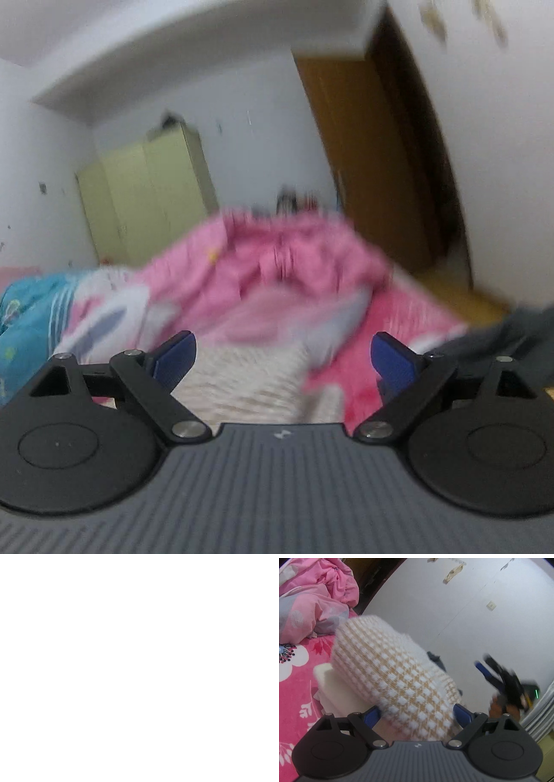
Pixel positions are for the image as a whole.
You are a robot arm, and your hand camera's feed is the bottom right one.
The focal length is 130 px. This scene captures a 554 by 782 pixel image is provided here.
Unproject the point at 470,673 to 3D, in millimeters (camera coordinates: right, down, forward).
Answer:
(552, -23, 1301)

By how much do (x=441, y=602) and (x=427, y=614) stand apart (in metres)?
0.212

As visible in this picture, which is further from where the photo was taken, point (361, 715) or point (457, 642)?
point (457, 642)

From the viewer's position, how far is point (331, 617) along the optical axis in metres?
0.426

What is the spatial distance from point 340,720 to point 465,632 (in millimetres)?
1391

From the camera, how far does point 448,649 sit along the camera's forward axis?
1.359m

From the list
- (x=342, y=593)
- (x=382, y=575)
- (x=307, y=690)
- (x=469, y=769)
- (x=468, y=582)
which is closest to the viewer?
(x=469, y=769)

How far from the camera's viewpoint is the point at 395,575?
1.515 m

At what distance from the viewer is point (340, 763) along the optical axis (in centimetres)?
4.1

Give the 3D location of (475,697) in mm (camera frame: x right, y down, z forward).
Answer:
(630, 237, 1311)

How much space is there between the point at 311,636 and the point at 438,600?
4.476 feet

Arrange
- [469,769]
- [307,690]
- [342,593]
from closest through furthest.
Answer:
[469,769] < [307,690] < [342,593]

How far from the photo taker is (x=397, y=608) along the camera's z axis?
5.093 ft

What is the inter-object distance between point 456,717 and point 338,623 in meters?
0.630

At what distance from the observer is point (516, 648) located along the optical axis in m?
1.040

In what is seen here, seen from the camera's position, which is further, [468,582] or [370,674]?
[468,582]

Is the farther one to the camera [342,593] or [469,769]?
[342,593]

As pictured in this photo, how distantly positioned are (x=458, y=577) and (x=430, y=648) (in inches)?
37.93

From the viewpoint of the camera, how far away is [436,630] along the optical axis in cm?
137.9

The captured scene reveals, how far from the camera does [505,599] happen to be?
39.29 inches

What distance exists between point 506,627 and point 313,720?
1.561m

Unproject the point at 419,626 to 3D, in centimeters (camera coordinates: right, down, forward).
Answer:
(1.8, -58.5, 145.9)

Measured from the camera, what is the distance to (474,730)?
0.071 m
